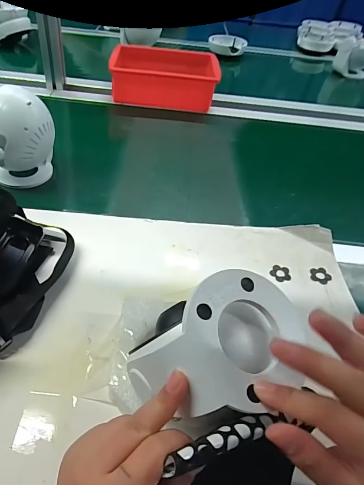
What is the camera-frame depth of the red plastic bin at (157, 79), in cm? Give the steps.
Edge pixels: (108, 69), (220, 81)
Physical size across the view ≈ 26.7 cm
Size in the image = √((220 − 108)² + (81 − 69)²) = 113 px
Focal length ≈ 330 px
Depth = focal length × physical size ÷ size in the image = 330 × 26.7 ÷ 113 = 78.0 cm
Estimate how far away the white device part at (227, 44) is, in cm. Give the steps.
Edge pixels: (207, 41), (247, 46)
Physical size across the view ≈ 12.4 cm
Size in the image = √((247 − 207)² + (46 − 41)²) = 40 px
Depth = focal length × physical size ÷ size in the image = 330 × 12.4 ÷ 40 = 102.3 cm
